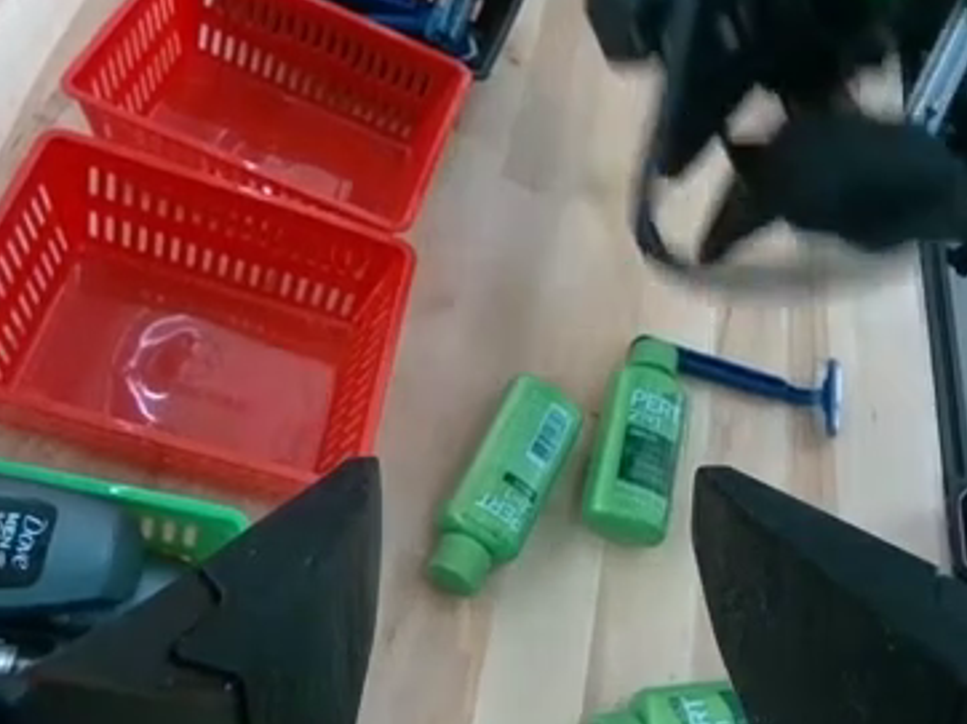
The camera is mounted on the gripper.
From the camera's view, does the gripper sit left or right of the green mini bottle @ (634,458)? Answer: Left.
Would the fingertips undershoot the level of the green mini bottle were the gripper moved 0.38 m forward along its axis? Answer: No.
